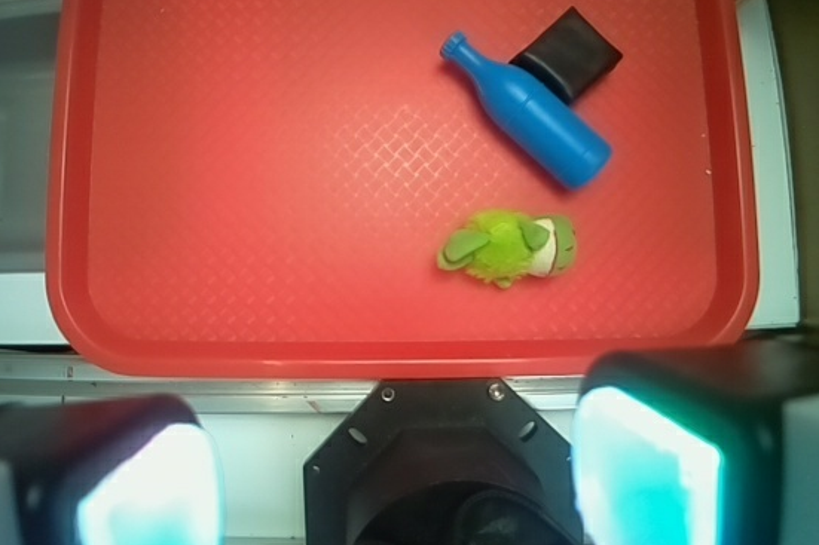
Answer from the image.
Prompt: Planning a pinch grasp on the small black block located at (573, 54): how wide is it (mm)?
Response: 45 millimetres

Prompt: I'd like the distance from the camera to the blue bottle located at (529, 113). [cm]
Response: 26.2 centimetres

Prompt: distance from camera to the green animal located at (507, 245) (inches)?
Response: 9.8 inches

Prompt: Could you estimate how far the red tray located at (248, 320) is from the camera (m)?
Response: 0.281 metres

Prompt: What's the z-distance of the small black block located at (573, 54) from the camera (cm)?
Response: 26.8 centimetres

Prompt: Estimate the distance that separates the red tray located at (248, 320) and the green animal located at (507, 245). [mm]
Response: 151 millimetres

